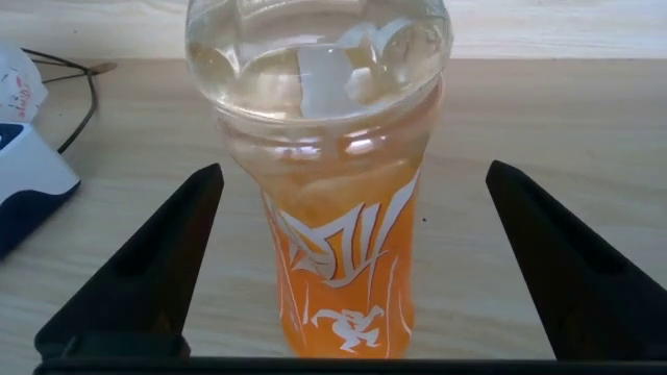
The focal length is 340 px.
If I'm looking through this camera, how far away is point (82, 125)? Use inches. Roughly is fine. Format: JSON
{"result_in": 16}
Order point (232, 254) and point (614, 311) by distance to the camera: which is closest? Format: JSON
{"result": "point (614, 311)"}
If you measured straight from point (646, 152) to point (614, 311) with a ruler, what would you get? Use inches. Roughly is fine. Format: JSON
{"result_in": 13}
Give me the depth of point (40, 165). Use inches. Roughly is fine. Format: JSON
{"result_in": 11}
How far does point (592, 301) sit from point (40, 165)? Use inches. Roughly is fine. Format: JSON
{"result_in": 15}
